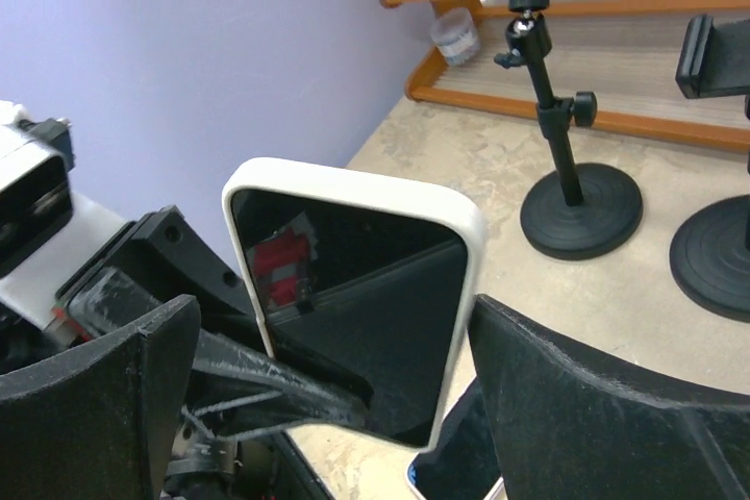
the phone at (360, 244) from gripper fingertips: 3.3 centimetres.
